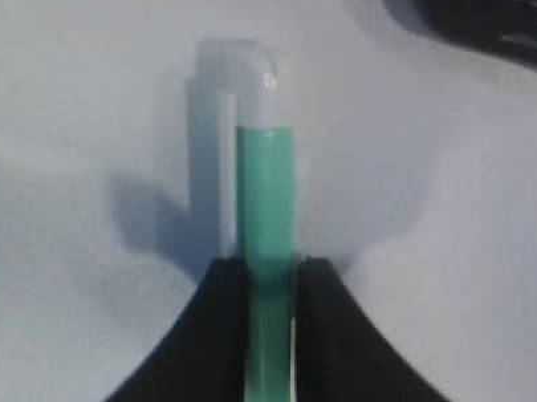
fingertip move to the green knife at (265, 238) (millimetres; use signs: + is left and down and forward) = (1, -14, 2)
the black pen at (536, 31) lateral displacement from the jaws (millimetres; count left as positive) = -45
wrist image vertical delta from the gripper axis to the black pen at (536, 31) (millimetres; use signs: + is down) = -49
